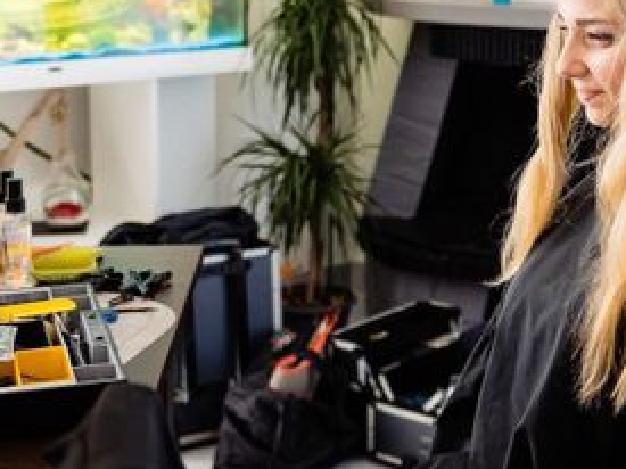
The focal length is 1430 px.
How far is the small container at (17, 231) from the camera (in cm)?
185.3
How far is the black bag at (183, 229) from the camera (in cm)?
345.9
